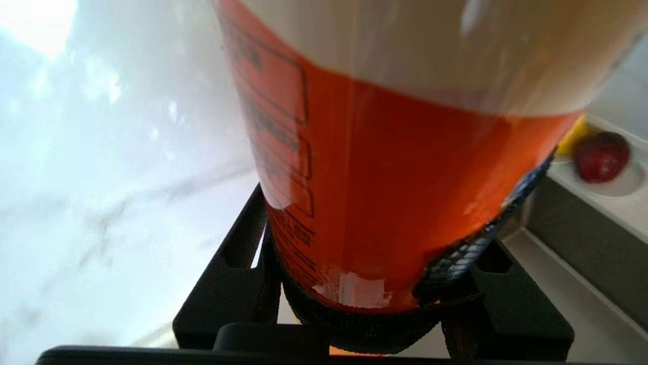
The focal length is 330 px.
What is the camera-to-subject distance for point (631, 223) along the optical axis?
525 mm

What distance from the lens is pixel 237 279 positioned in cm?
7.3

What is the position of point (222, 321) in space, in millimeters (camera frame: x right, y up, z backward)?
(-20, -26, -63)

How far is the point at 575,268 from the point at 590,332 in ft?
0.386

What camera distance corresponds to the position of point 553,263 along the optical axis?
2.313ft

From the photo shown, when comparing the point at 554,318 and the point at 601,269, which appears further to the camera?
the point at 601,269

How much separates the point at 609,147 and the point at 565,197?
10.9 centimetres

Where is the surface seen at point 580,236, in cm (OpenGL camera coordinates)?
(47.5, -9.0, -60.8)

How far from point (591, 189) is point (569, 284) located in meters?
0.220

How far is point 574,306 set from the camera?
645 mm

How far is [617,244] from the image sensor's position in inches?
21.48

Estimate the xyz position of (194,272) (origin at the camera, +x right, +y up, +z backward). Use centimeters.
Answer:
(-21.7, -14.2, -54.8)

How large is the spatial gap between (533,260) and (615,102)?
1.127 ft

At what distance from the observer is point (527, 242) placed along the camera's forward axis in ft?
2.474

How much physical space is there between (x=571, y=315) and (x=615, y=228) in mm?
200

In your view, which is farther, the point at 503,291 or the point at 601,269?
the point at 601,269

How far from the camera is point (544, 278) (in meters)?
0.685

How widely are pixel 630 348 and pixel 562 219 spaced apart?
24.0 cm

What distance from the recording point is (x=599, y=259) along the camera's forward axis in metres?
0.592

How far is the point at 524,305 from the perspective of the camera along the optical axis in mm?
67

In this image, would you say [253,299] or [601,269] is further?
[601,269]
